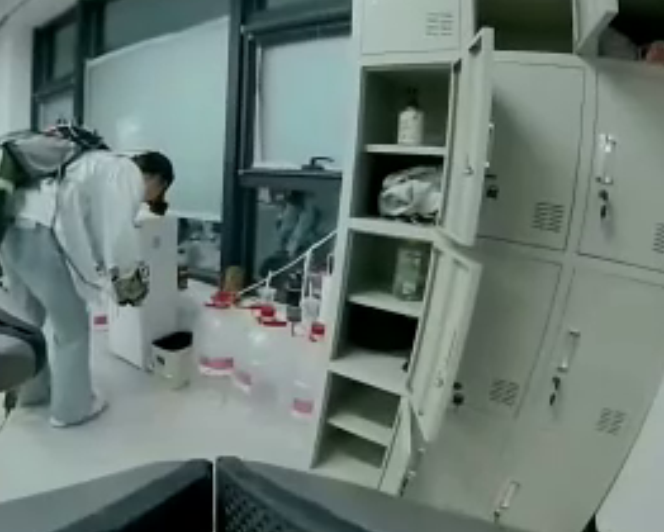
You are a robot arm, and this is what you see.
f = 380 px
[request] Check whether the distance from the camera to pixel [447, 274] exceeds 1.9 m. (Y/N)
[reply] N
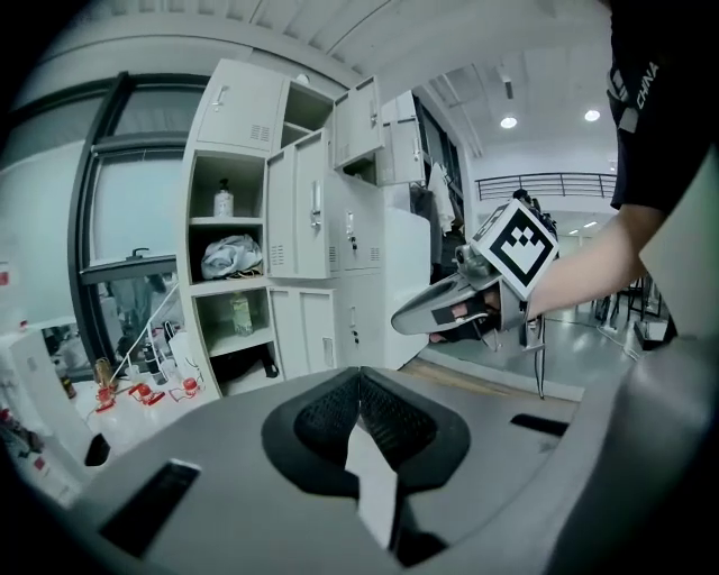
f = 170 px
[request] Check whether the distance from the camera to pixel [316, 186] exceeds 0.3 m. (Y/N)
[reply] Y
